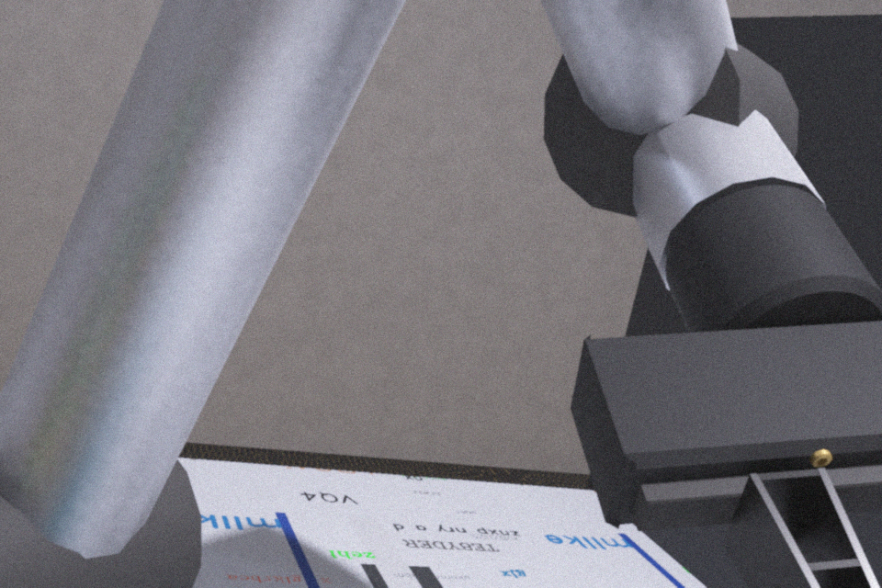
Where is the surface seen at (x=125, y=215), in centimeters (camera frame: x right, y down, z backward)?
(-7.7, -1.9, -25.0)

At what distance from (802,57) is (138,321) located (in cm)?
54.2

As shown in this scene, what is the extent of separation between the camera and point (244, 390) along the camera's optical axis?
3.026m

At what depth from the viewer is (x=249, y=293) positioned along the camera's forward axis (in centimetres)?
27.2

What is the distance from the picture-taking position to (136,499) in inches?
11.39

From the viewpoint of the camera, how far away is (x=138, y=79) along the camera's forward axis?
0.814 feet

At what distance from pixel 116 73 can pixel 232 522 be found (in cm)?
231.2

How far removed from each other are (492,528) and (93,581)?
0.439 metres

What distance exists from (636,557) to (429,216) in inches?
95.89

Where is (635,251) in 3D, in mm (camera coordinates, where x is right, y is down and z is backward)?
(643, -141, -3389)

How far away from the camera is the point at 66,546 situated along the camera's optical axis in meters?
0.284

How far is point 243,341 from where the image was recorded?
2.988m

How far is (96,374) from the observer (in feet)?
0.863

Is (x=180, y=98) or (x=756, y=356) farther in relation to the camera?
(x=756, y=356)

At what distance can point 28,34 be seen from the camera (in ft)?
8.531

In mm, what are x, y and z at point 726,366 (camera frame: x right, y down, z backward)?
(72, 18, -258)

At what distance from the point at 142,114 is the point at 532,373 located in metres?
3.152

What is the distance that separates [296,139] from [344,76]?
0.019 m

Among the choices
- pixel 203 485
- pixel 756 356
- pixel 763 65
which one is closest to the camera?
pixel 756 356

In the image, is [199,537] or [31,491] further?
[199,537]

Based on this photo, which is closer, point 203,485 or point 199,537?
point 199,537

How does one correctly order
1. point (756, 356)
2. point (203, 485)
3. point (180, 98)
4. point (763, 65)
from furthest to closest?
point (203, 485) → point (763, 65) → point (756, 356) → point (180, 98)

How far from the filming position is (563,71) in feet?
1.148
